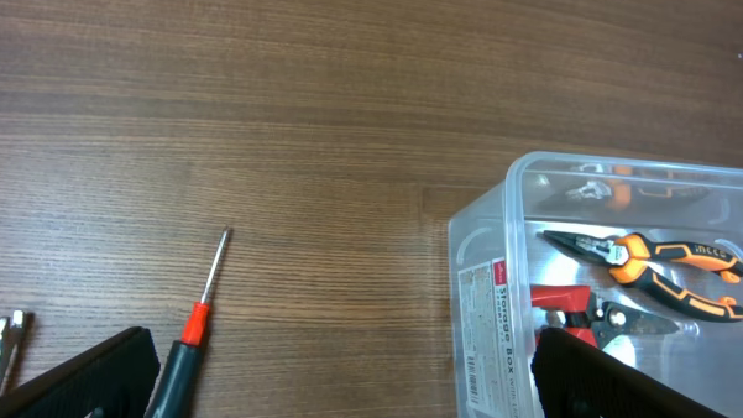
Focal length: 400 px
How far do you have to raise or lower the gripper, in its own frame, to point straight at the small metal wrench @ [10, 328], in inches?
down by 3.4 in
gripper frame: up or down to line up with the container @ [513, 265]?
down
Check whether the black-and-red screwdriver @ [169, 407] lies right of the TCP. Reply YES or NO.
NO
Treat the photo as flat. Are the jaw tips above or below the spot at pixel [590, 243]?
below
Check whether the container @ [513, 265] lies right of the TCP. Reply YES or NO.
YES
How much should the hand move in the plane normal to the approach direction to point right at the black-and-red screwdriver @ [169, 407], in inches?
left by 3.8 in and down by 4.8 in
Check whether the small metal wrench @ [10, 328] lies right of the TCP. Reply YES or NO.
NO
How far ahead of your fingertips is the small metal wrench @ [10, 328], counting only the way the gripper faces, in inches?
about 3.8 in
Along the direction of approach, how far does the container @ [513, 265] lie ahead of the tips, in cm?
about 9.0 cm
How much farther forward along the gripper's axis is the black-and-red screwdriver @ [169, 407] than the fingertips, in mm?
about 75 mm
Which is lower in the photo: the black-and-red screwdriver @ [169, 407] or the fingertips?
the black-and-red screwdriver @ [169, 407]
